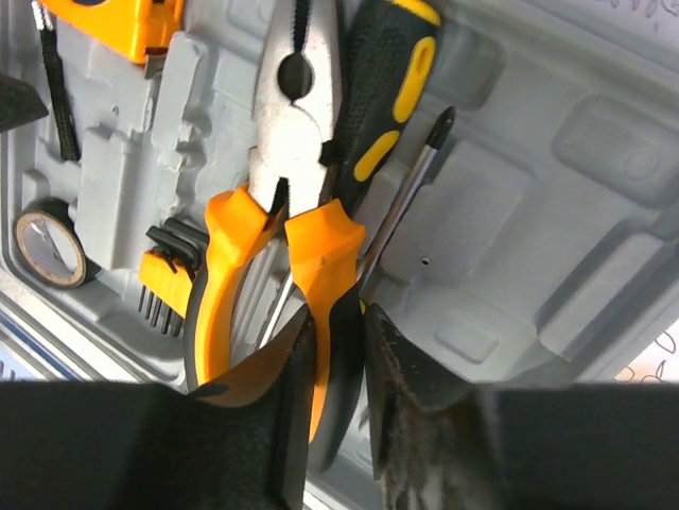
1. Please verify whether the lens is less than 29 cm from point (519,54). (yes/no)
yes
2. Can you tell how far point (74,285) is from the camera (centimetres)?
Point (74,285) appears at a camera distance of 20.6 cm.
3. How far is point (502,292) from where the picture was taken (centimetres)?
Point (502,292) lies at roughly 14.8 cm from the camera.
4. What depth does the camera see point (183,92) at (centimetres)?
The picture puts point (183,92) at a depth of 14.5 cm.
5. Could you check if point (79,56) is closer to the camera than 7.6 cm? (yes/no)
no
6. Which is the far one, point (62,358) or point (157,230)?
Given point (62,358) and point (157,230), the farther one from the lens is point (62,358).
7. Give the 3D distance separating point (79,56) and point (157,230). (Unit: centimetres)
Point (79,56) and point (157,230) are 7.0 cm apart.
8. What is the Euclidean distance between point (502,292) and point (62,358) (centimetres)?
Measured point to point, point (502,292) and point (62,358) are 27.1 cm apart.
